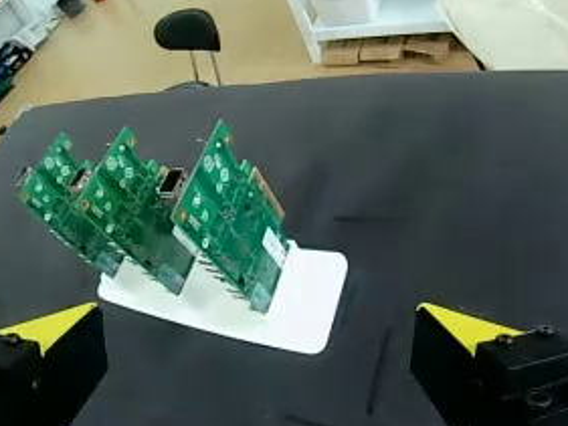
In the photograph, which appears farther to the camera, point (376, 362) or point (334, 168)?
point (334, 168)

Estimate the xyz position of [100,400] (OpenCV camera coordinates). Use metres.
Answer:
(-0.151, 0.162, 0.310)

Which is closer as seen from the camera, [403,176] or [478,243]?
[478,243]

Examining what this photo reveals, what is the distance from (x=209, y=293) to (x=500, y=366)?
286 mm

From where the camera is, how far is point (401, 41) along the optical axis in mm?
1533

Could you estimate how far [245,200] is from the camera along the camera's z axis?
0.249 meters

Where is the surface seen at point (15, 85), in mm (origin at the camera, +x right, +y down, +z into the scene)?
(-2477, -1105, 3234)

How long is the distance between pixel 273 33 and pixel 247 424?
2.066m

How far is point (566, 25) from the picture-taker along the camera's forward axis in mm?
845

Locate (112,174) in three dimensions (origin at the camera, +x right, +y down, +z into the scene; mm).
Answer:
(-106, -22, 249)

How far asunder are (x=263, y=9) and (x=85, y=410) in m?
2.366

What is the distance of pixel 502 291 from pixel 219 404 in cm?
20.8

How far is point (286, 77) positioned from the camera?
1769mm

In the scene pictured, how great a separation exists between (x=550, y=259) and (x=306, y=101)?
0.294 m

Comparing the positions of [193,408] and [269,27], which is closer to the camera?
[193,408]

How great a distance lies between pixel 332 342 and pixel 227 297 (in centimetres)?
9.2

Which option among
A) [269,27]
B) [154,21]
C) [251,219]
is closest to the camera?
[251,219]

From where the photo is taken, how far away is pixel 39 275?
435 millimetres

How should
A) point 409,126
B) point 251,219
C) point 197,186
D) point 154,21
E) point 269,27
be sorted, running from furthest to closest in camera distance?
point 154,21 → point 269,27 → point 409,126 → point 251,219 → point 197,186

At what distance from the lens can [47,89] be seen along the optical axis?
2.771 metres

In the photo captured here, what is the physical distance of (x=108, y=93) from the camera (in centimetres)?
232.5

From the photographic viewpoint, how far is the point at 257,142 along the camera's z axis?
43.3 centimetres

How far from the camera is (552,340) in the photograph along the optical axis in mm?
76
